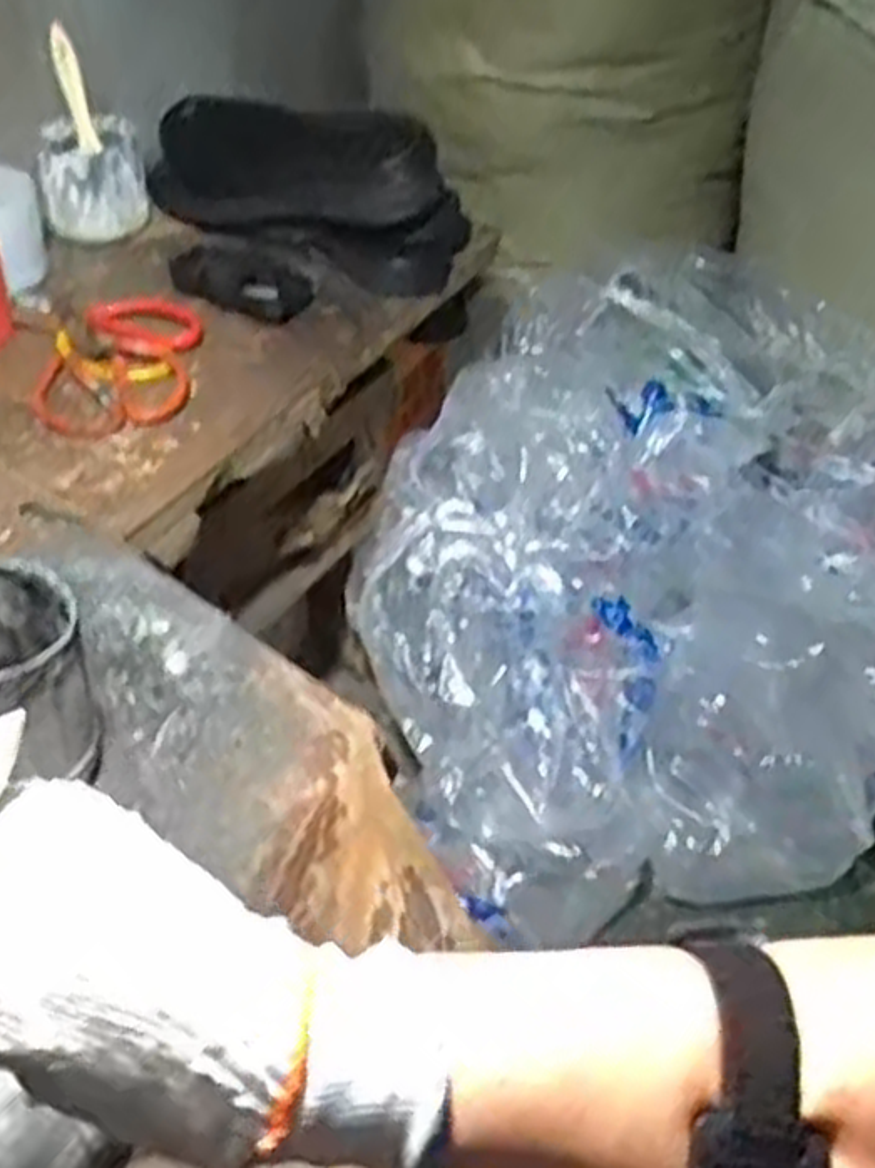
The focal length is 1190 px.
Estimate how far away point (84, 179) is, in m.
1.016
